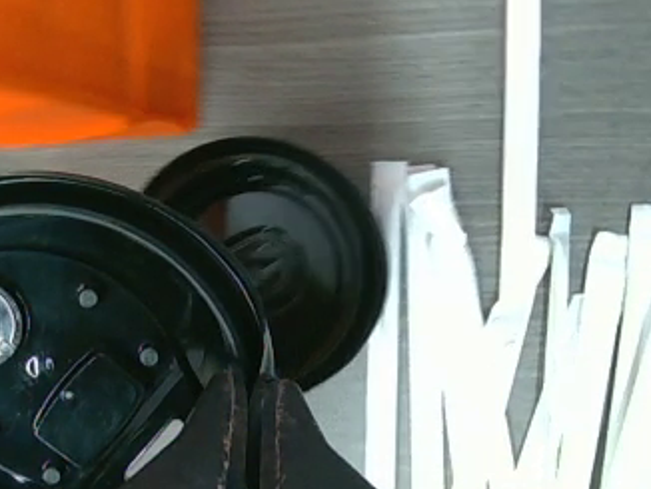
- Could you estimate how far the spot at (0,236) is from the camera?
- roughly 5.8in
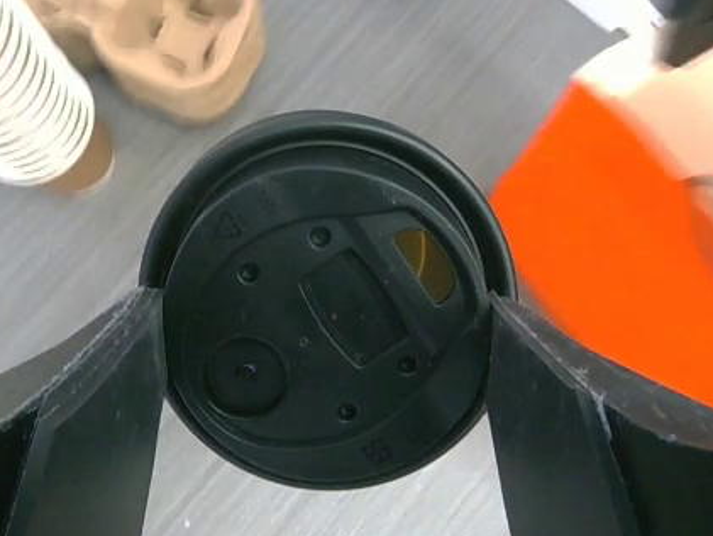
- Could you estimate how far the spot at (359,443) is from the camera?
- roughly 5.7in
